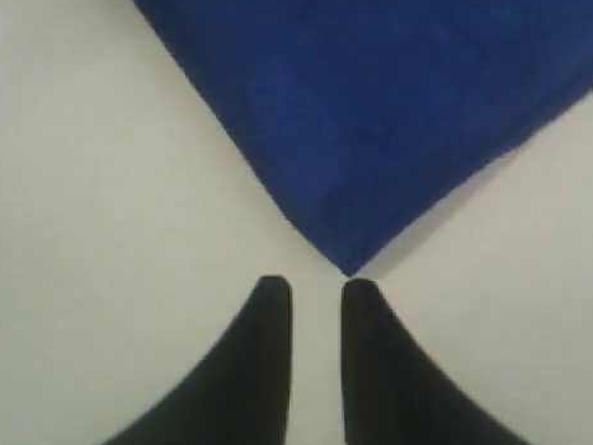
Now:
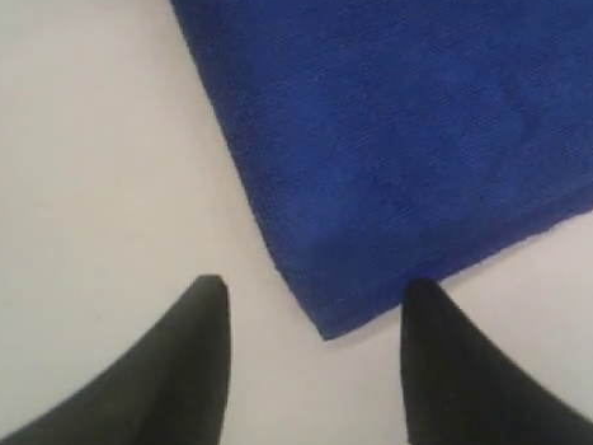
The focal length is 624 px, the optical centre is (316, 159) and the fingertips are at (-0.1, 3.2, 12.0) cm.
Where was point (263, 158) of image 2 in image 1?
[259, 136]
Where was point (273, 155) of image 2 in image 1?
[267, 132]
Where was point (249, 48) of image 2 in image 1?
[227, 48]
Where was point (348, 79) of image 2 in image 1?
[314, 53]
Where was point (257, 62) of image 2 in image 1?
[236, 58]
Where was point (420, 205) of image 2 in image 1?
[404, 143]
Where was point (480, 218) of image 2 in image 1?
[458, 144]
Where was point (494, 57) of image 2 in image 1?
[438, 3]
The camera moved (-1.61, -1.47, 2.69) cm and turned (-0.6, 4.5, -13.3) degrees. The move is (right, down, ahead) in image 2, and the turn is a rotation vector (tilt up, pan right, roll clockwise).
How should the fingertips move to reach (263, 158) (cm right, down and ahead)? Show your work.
Match in image 1: (259, 136)
Lens distortion: small
Corrected for the turn = (259, 136) rotated by (0.6, -4.5, 13.3) degrees = (217, 111)
Parallax in y = 111 - 158 = -47 px
Pixels from centre = 111 - 159 = -48 px
Depth = (focal length * move down - pixels from centre * move ahead) / parallax = (624 * (-1.47) - (-48) * 2.69) / (-47) = (-917.28 - (-129.12)) / (-47) = -788.16 / (-47) = 16.8 cm
Right of the camera = (x - centre x) * depth / focal length = (263 - 316) * 16.8 / 624 = -1.4 cm
Down from the camera = (y - centre y) * depth / focal length = (158 - 159) * 16.8 / 624 = 0.0 cm
Offset = (right, down, depth) - fingertips = (-1.4, 0.0, 16.8) - (-0.1, 3.2, 12.0) = (-1.3, -3.2, 4.8) cm
Between the fingers? no
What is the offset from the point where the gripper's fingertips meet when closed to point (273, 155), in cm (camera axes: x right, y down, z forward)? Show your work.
Match in image 1: (267, 132)
Lens distortion: small
Corrected for the turn = (267, 132) rotated by (0.6, -4.5, 13.3) degrees = (226, 109)
Parallax in x = 226 - 273 = -47 px
Pixels from centre = 226 - 316 = -90 px
Depth = (focal length * move right - pixels from centre * move ahead) / parallax = (624 * (-1.61) - (-90) * 2.69) / (-47) = (-1004.64 - (-242.1)) / (-47) = -762.54 / (-47) = 16.2 cm
Right of the camera = (x - centre x) * depth / focal length = (273 - 316) * 16.2 / 624 = -1.1 cm
Down from the camera = (y - centre y) * depth / focal length = (155 - 159) * 16.2 / 624 = -0.1 cm
Offset = (right, down, depth) - fingertips = (-1.1, -0.1, 16.2) - (-0.1, 3.2, 12.0) = (-1.0, -3.3, 4.2) cm
Between the fingers? no
